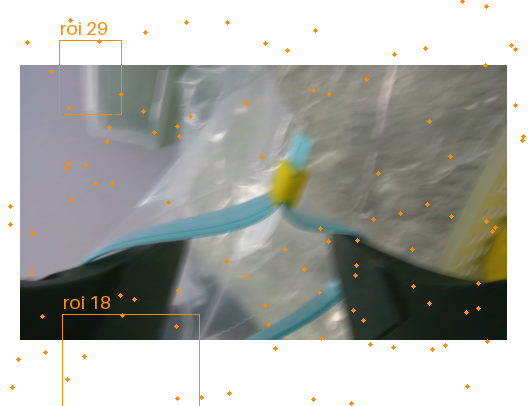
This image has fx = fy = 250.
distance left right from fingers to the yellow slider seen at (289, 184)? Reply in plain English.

Best guess: 15 millimetres right.

